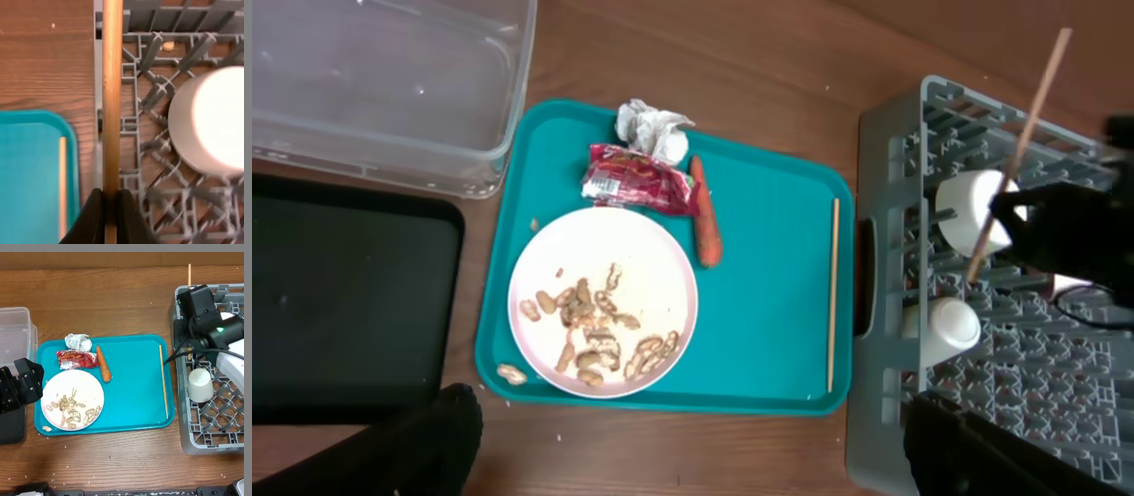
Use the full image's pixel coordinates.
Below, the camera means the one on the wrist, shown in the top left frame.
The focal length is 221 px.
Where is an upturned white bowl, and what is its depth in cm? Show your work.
Location: (232, 118)
Endpoints: (219, 68), (243, 173)
Apparent span = sqrt((243 - 219)**2 + (173 - 68)**2) = 108 px
True span ~ 10.1 cm
Depth = focal length * true span / apparent span = 221 * 10.1 / 108 = 20.7 cm
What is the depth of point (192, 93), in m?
0.212
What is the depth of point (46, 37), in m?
0.313
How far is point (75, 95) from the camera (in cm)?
30.1
